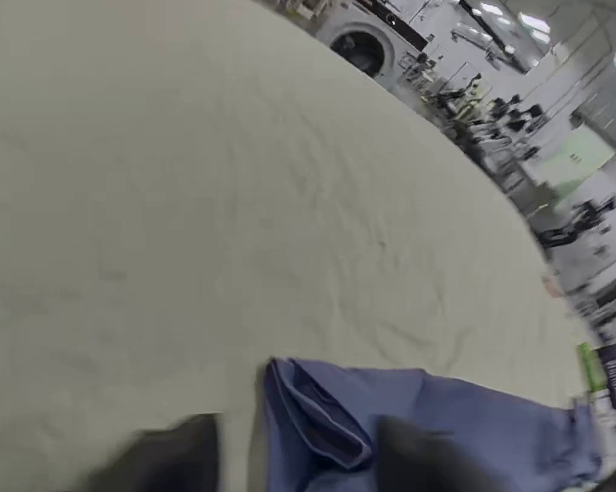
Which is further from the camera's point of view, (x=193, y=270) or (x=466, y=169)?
(x=466, y=169)

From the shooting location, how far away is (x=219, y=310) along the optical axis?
7.21 inches

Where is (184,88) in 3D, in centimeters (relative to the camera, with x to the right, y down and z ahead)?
(-12.0, -15.6, 30.0)

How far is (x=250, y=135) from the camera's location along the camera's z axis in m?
0.317

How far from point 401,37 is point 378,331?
2.108m

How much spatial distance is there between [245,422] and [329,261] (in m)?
0.151

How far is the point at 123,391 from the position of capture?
124 millimetres

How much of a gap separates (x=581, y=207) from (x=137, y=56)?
515.2 cm

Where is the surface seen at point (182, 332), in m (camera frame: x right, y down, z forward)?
(-0.063, 0.043, 0.161)

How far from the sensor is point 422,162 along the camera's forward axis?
2.212ft

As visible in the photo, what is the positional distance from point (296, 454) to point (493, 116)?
6695 mm

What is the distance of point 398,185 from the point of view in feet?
1.593

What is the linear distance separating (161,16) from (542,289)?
3.458ft

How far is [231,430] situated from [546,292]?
40.24 inches

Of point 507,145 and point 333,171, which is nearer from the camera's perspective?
point 333,171

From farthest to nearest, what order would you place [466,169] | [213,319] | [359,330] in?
[466,169], [359,330], [213,319]

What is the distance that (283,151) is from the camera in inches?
13.23

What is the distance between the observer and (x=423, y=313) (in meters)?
0.323

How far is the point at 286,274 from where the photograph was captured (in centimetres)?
23.4

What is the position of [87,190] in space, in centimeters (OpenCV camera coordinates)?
(-12.7, -3.4, 17.0)

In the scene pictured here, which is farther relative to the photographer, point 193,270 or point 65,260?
point 193,270

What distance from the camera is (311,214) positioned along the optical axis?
29.9 centimetres

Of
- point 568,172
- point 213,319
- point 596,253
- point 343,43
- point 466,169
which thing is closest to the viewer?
point 213,319
